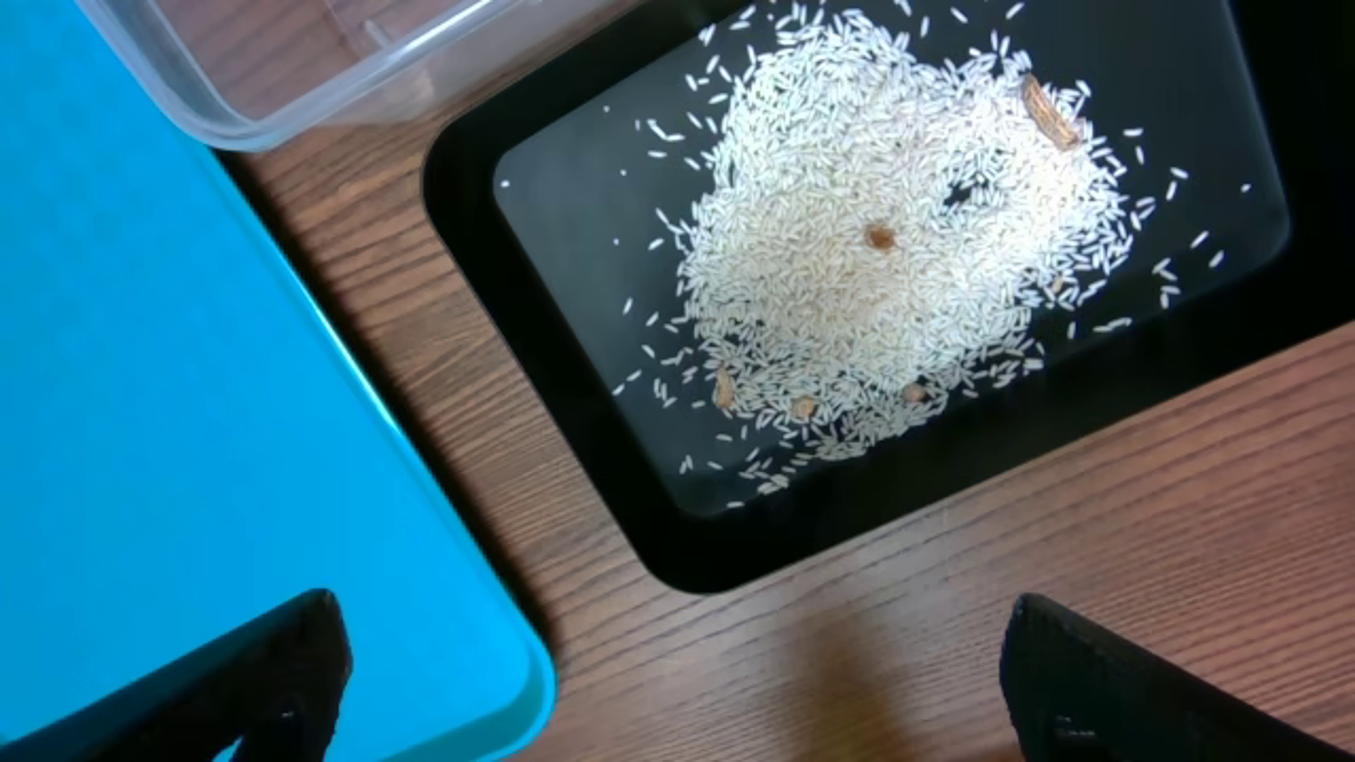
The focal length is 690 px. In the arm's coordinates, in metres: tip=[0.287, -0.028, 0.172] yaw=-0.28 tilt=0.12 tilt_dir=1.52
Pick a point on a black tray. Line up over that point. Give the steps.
Black tray: at (708, 551)
Where the gripper would land: (687, 327)
Gap right in the picture ≈ 0.010 m
Gap up in the picture ≈ -0.092 m
Picture right, in the arm's axes = (cos(yaw), sin(yaw)) = (cos(-0.28), sin(-0.28)) = (0.961, -0.276)
Picture up, in the arm's axes = (-sin(yaw), cos(yaw)) = (0.276, 0.961)
Move = gap right × picture right + gap up × picture up = 0.010 × (0.961, -0.276) + (-0.092) × (0.276, 0.961) = (-0.016, -0.091) m
Goal = tip + move = (0.287, -0.028) + (-0.016, -0.091) = (0.271, -0.119) m
Distance to move = √((-0.016)² + (-0.091)²) = 0.092 m
Lined up already (within 0.02 m)? 0.092 ≥ 0.02, so no
